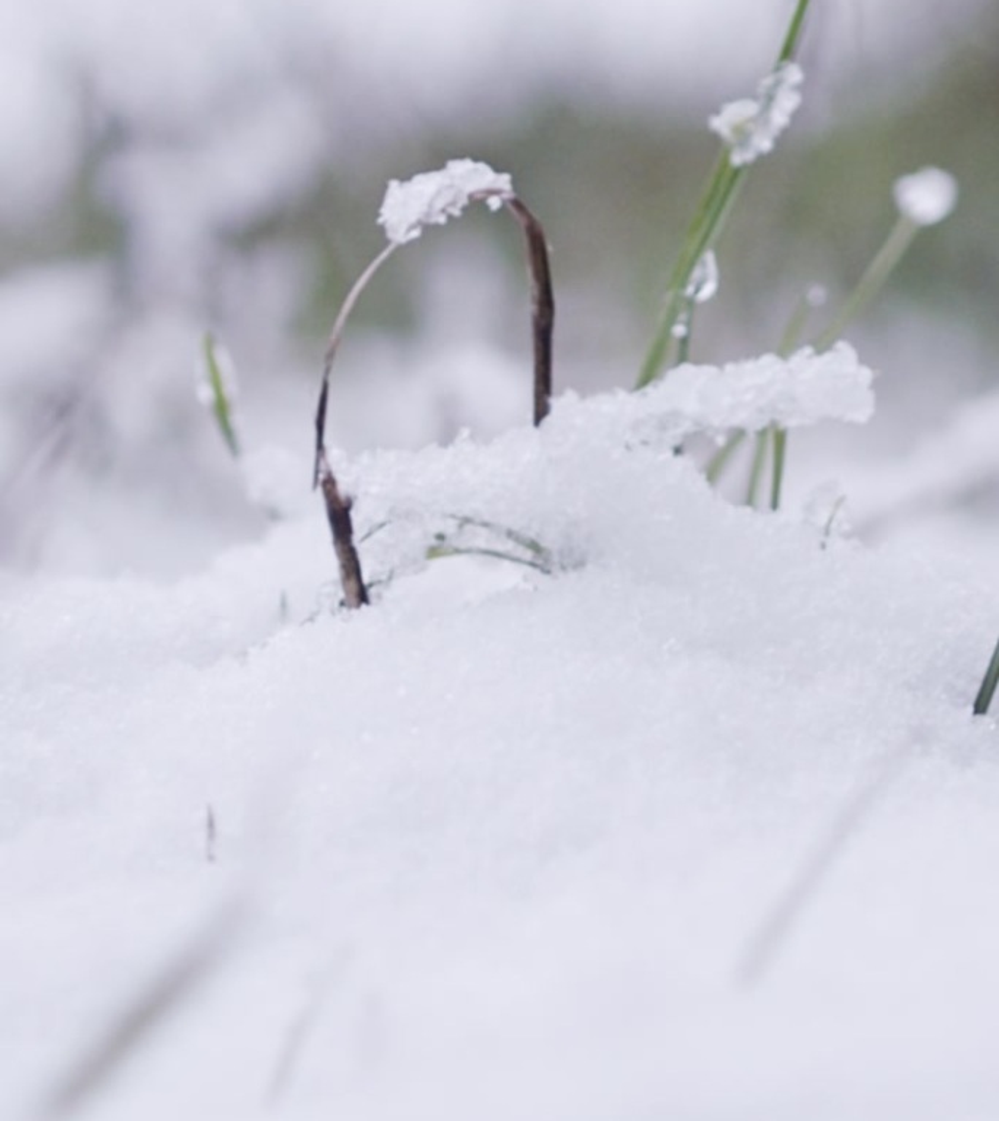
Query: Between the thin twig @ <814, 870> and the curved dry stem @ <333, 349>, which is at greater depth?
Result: The curved dry stem.
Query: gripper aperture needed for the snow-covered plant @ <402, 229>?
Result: Around 0.03 meters, I'd say.
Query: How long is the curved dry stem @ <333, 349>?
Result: I make the curved dry stem @ <333, 349> about 0.03 meters.
